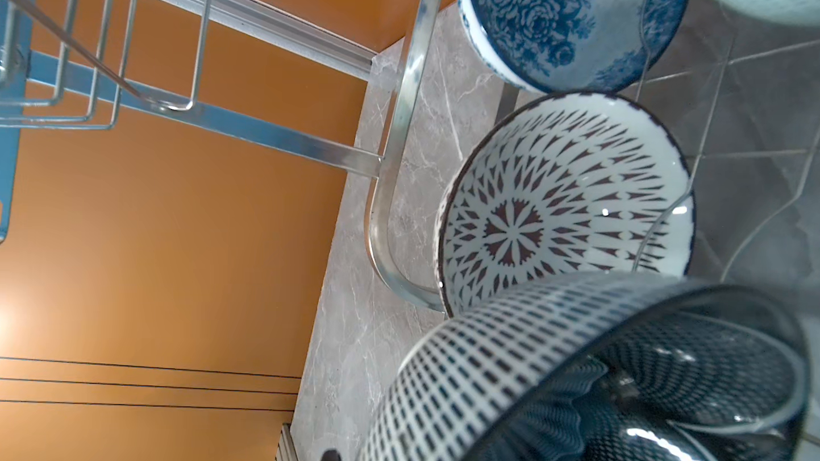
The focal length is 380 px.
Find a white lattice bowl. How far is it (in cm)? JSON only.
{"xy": [561, 191], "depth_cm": 18.8}
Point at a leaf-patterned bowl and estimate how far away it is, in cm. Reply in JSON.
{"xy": [572, 6], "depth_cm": 19.9}
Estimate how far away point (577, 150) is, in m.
0.173
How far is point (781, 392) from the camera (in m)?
0.088
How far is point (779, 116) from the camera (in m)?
0.171
